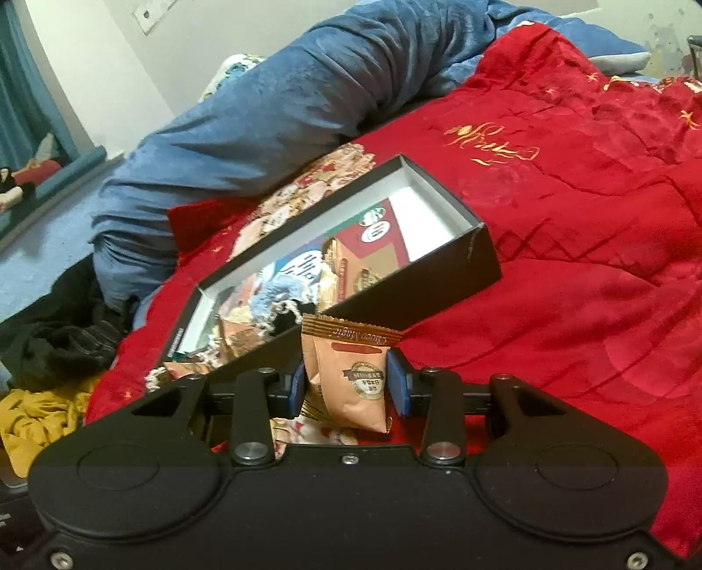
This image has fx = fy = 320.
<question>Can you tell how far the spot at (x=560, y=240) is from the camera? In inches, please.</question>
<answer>The camera is 6.5 inches from the spot at (x=560, y=240).</answer>
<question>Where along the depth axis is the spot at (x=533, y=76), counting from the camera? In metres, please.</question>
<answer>The spot at (x=533, y=76) sits about 0.410 metres away.</answer>
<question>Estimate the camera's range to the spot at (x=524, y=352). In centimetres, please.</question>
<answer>Maybe 14.7 centimetres.</answer>
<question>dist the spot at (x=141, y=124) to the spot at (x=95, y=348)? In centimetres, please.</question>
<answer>Looks like 105.0 centimetres.</answer>
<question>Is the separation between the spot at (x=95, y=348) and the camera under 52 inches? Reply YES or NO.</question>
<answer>YES</answer>
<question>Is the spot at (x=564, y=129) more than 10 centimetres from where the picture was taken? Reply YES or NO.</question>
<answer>YES</answer>
